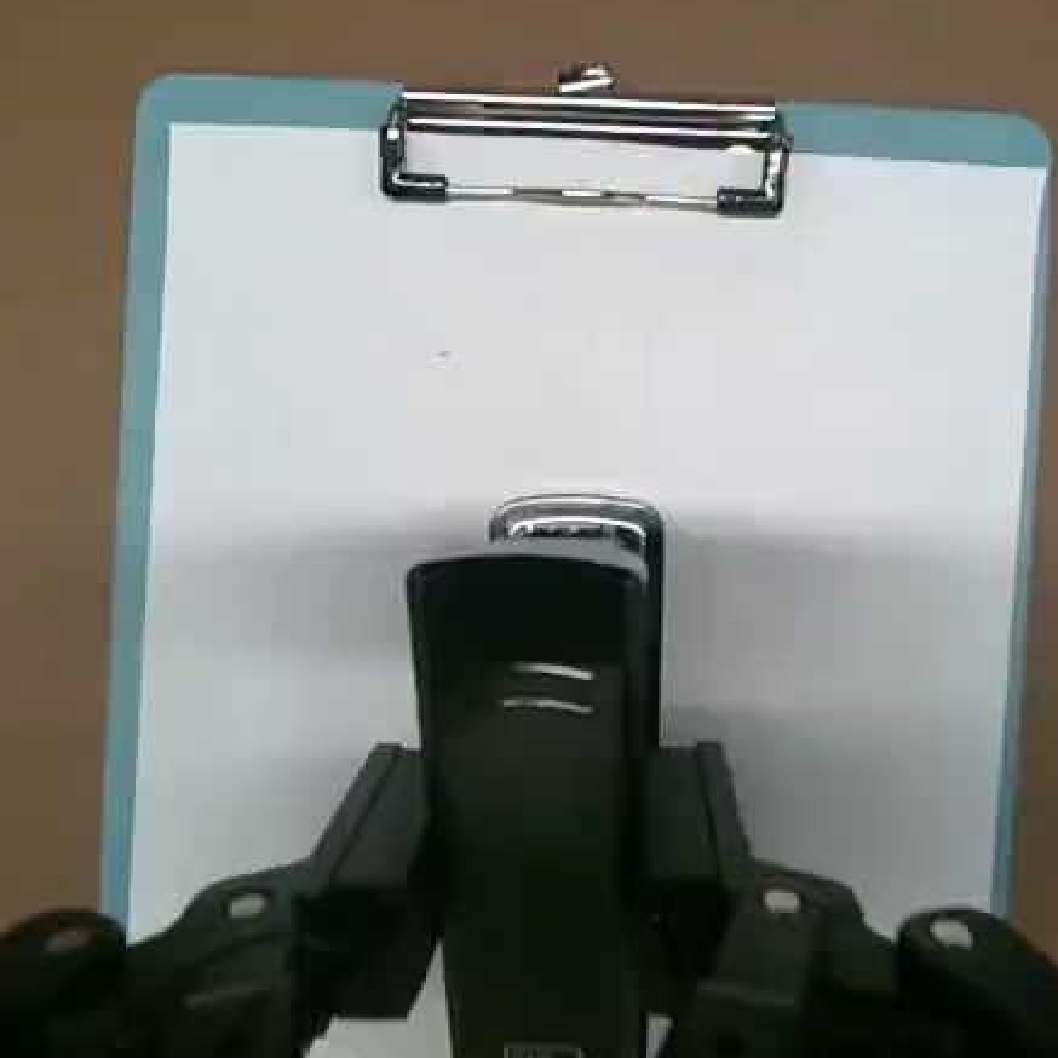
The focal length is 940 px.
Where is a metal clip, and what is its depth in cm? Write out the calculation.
Location: (587, 110)
Opposite edges: (383, 127), (790, 144)
Span in pixels = √((790 - 383)² + (144 - 127)²) = 407 px
True span ≈ 9.5 cm
Distance = focal length × true span / span in pixels = 940 × 9.5 / 407 = 21.9 cm
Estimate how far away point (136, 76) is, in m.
0.228
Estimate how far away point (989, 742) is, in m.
0.225
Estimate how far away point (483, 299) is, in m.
0.224
